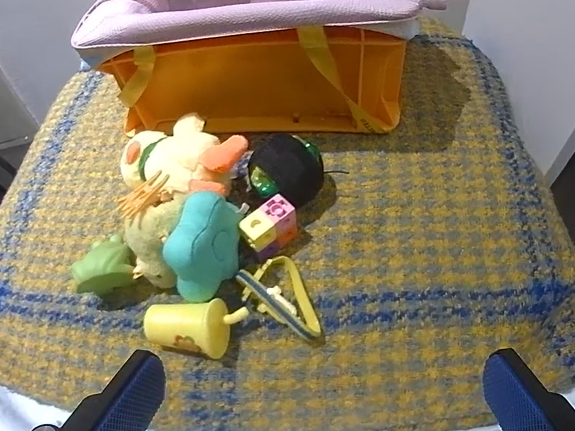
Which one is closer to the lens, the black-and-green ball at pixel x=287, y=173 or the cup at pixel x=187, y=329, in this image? cup
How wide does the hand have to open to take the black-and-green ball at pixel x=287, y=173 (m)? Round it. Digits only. 0.06
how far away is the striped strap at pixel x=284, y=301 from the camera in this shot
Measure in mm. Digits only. 278
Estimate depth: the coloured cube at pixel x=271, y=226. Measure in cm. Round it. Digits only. 27
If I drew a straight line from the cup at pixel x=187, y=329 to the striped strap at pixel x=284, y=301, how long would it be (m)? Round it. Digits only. 0.07
